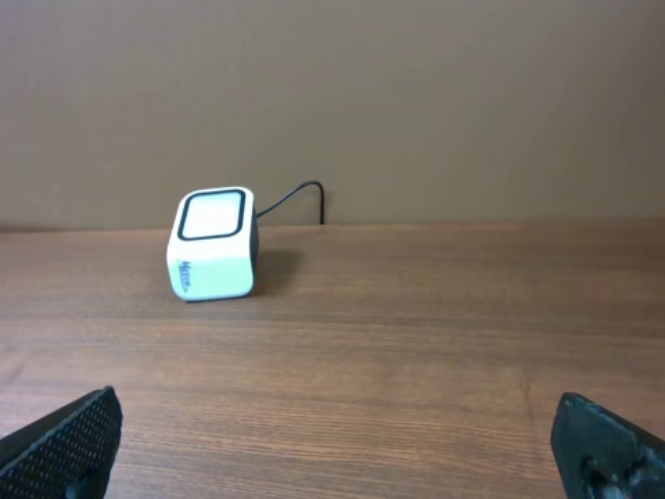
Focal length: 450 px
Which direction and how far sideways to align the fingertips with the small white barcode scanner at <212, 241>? Around 13.3 centimetres to the left.
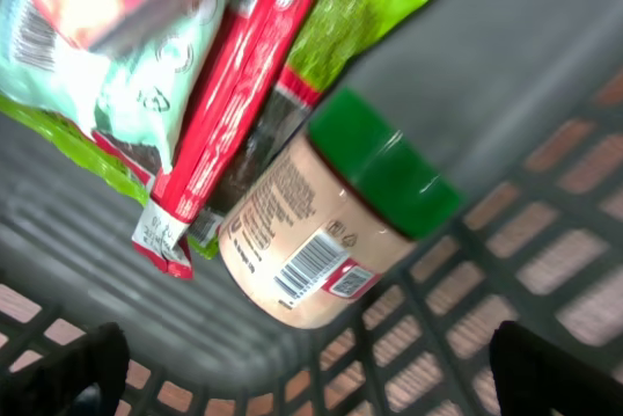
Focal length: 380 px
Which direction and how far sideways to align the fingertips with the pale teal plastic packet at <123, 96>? Around 6.7 centimetres to the left.
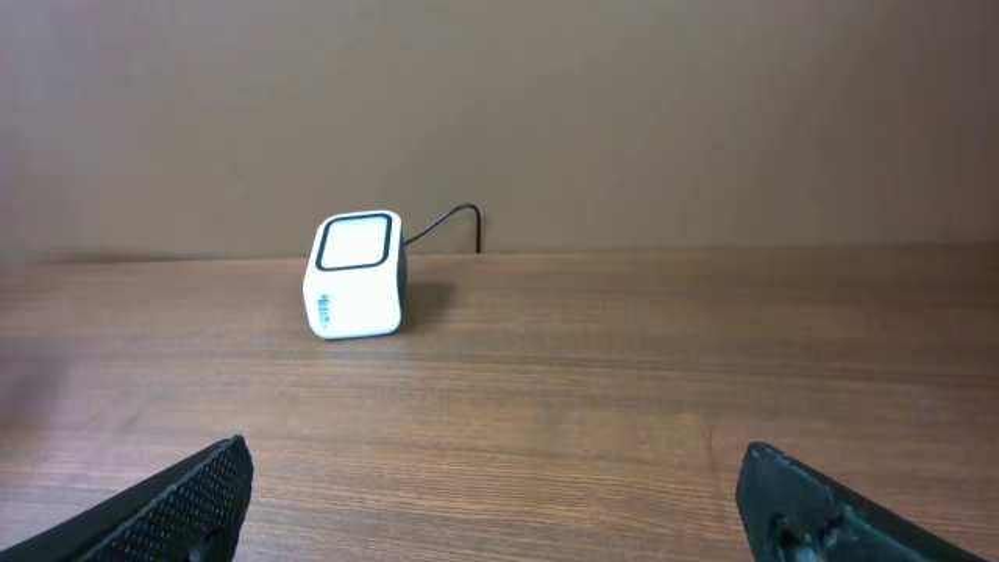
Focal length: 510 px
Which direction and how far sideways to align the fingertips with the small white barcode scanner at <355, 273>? Around 13.3 centimetres to the left.
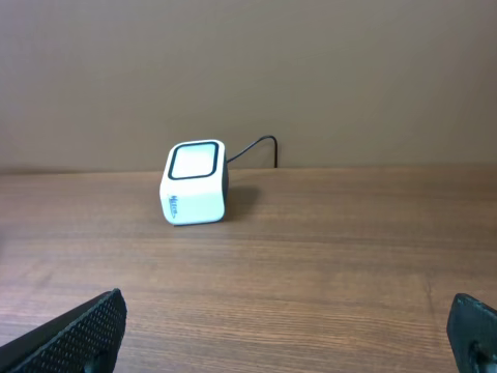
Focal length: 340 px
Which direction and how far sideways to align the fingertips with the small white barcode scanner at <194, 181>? Around 13.3 centimetres to the left.
